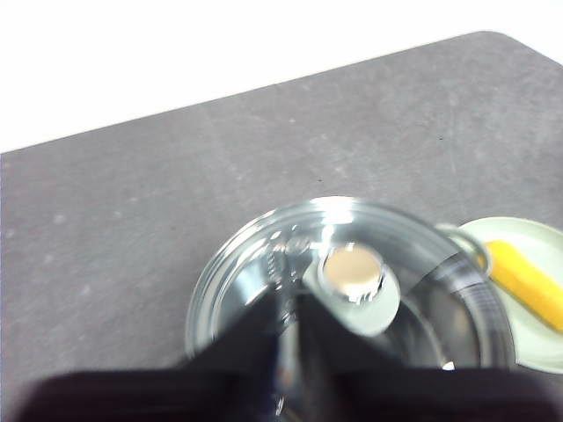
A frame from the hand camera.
<question>Point (223, 301) closer than 56cm to the lens?</question>
<answer>Yes</answer>
<question>In terms of distance from the camera, does point (173, 378) exceed point (342, 358)?</question>
<answer>No</answer>
<question>depth of point (266, 143)</question>
<answer>68cm</answer>
<question>I wonder if point (427, 85) is further away from the camera than point (485, 335).</question>
<answer>Yes</answer>
